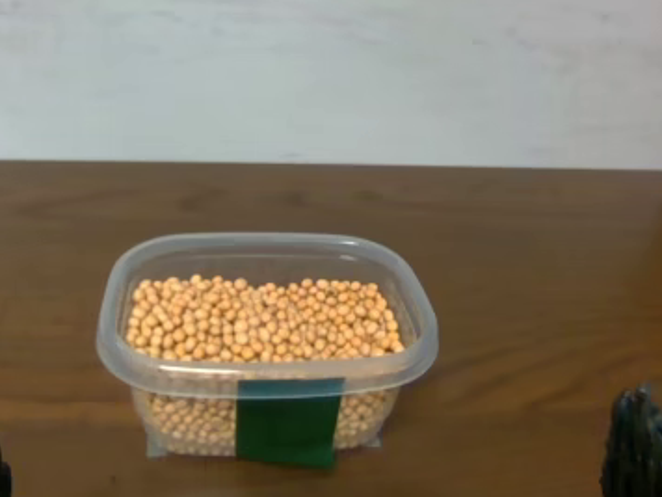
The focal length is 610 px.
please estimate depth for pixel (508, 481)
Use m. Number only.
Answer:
0.310
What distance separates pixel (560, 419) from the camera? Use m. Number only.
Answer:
0.353
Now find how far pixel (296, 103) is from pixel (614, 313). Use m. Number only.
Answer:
0.337
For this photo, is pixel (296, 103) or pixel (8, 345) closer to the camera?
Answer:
pixel (8, 345)
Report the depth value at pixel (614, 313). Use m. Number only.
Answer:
0.455
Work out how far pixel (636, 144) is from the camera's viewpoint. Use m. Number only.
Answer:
0.698
